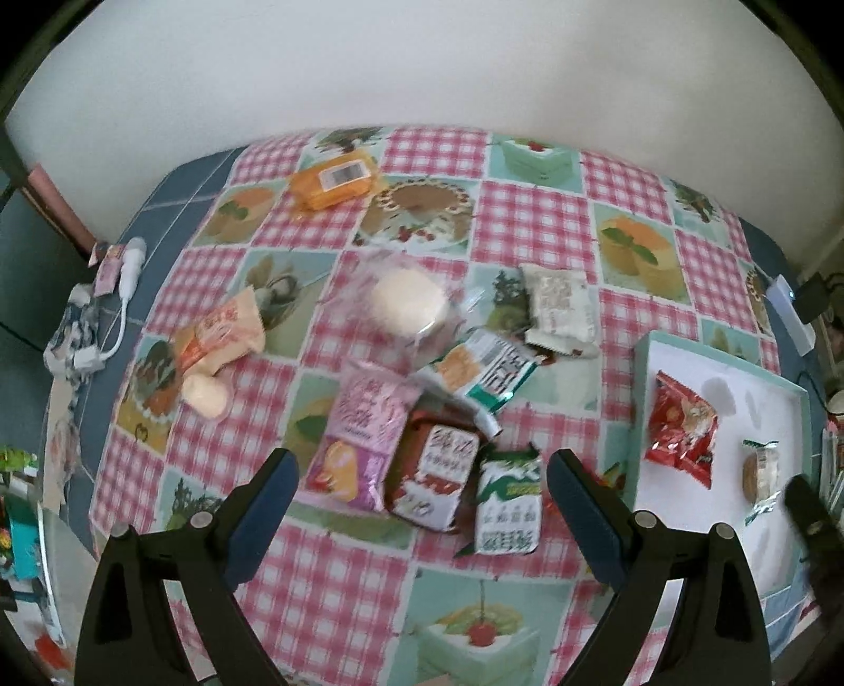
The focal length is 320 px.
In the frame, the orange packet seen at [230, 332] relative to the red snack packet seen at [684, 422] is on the left.
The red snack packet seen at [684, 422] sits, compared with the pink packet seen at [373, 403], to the right in the photo.
